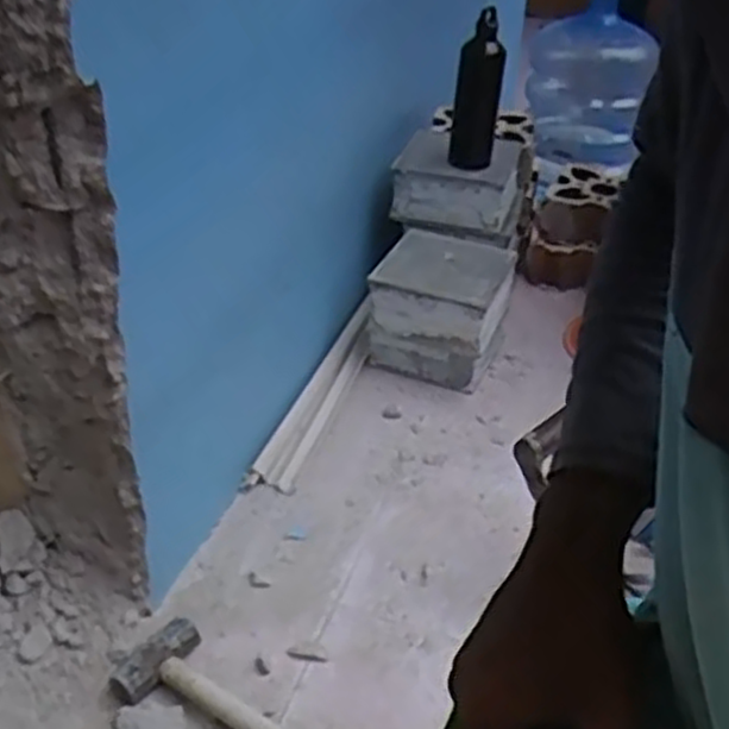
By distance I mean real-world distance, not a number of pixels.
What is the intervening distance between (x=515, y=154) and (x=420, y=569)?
2.659 ft

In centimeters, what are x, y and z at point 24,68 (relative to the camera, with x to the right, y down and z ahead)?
(-27.4, -23.8, 72.1)

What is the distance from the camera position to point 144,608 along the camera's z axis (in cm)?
105.1

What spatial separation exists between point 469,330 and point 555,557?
0.922 m

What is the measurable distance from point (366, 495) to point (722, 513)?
978mm

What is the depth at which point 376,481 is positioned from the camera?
1264 millimetres

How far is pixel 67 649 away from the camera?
3.328ft

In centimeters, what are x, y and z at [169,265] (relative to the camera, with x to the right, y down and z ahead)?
(-21.4, -10.8, 97.6)

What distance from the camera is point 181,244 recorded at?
1.011 m

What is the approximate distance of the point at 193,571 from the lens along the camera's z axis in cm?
111.6

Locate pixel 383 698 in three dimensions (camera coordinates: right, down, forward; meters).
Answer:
(0.021, 0.370, 0.967)

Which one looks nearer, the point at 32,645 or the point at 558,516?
the point at 558,516

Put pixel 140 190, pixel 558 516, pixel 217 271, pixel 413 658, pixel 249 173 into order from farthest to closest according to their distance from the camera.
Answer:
pixel 249 173 → pixel 217 271 → pixel 413 658 → pixel 140 190 → pixel 558 516

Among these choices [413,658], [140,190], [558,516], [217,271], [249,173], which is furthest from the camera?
[249,173]

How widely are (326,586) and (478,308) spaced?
47.4 cm

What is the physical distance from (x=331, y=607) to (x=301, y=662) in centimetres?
9.0

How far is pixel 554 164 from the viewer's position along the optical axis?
1.923 m

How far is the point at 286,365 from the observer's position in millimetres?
1372

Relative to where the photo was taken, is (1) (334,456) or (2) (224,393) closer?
(2) (224,393)

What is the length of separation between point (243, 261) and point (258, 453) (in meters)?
0.277

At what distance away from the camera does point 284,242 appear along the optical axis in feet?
4.503

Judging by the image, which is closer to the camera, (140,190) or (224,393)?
(140,190)

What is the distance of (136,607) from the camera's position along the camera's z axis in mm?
1050
